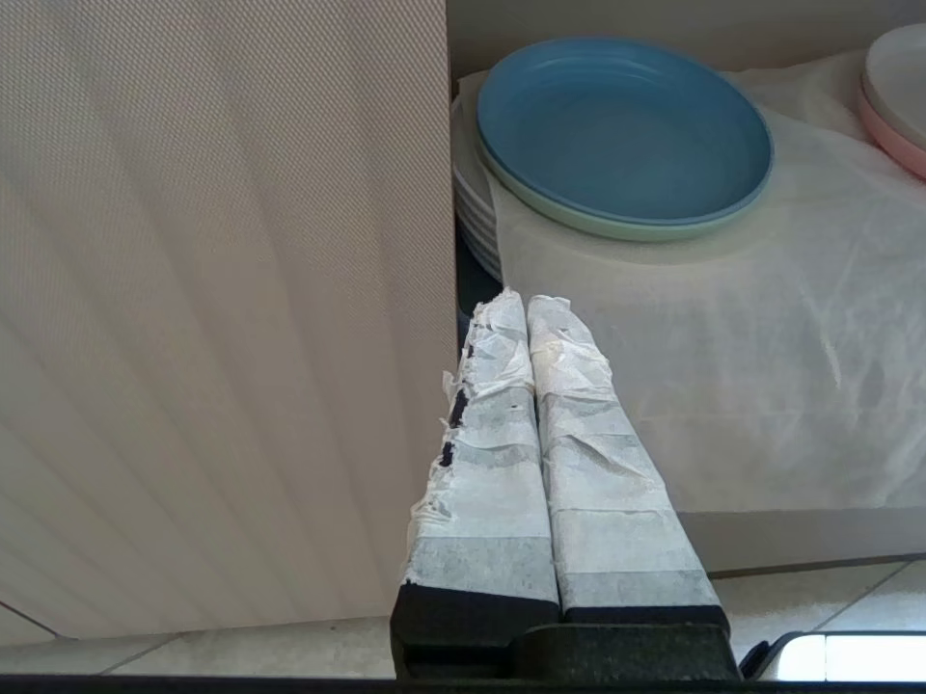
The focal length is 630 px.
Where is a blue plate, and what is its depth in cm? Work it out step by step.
Pixel: (621, 135)
Opposite edges: (476, 119), (773, 161)
Size in the image = √((773 - 476)² + (161 - 119)²) = 300 px
Real size ≈ 19.2 cm
Distance = focal length × real size / size in the image = 630 × 19.2 / 300 = 40.3 cm
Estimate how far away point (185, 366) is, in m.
0.32
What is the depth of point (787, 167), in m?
0.42
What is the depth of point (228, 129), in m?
0.22
